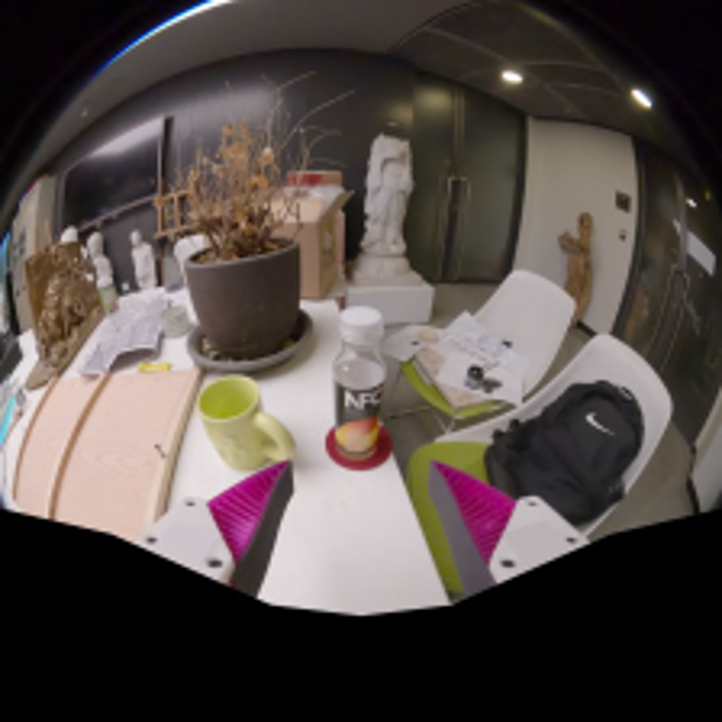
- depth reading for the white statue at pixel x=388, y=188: 72 inches
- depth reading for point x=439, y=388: 35 inches
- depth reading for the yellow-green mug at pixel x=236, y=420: 11 inches
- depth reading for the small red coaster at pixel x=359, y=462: 13 inches
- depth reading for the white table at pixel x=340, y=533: 10 inches
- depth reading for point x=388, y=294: 85 inches
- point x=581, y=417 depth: 20 inches
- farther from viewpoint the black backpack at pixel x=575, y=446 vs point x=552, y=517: the black backpack at pixel x=575, y=446
